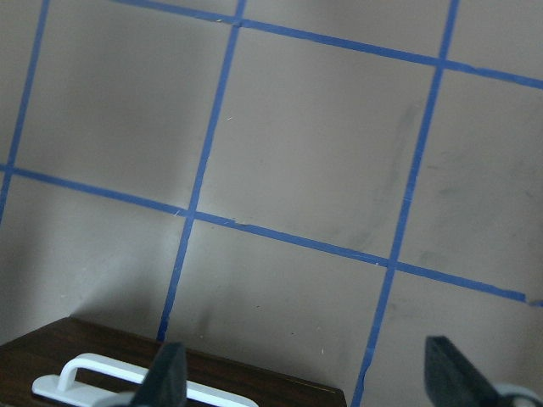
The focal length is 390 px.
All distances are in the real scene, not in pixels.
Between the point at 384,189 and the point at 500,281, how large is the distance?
16.5 cm

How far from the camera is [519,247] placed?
17.39 inches

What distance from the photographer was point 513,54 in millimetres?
441

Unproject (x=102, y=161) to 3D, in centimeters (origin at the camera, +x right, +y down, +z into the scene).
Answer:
(-20.8, -5.3, 48.1)

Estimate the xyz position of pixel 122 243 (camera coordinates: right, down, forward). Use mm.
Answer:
(-182, 47, 479)

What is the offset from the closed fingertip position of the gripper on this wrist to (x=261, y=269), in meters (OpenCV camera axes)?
(-0.025, 0.018, 0.305)

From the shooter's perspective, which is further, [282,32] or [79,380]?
[282,32]

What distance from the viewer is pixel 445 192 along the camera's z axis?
44.8 centimetres

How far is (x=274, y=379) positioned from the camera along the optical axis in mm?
443

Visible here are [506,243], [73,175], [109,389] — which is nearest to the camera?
[109,389]

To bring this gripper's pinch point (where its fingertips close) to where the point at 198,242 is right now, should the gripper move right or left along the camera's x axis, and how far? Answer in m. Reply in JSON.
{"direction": "left", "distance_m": 0.101}

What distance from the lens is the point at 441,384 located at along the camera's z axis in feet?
0.427

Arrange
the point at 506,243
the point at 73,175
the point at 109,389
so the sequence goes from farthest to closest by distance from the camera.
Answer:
the point at 73,175
the point at 506,243
the point at 109,389

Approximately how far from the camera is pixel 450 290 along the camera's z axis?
0.448 m

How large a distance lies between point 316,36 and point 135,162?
10.33 inches

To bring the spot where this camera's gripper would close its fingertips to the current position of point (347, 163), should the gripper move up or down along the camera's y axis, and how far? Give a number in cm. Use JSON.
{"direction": "up", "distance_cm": 10.6}

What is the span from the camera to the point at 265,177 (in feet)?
1.524

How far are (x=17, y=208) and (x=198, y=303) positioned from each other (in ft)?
0.842

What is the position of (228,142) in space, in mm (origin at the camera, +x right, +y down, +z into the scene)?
(-52, -75, 468)

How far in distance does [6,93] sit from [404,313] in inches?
21.77

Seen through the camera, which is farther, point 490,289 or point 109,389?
point 490,289

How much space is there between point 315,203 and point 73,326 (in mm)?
315

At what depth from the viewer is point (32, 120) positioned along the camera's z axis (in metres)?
0.488

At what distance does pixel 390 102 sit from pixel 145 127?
291 millimetres

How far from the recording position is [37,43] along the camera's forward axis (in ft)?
1.597

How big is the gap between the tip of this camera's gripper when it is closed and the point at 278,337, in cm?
31.9
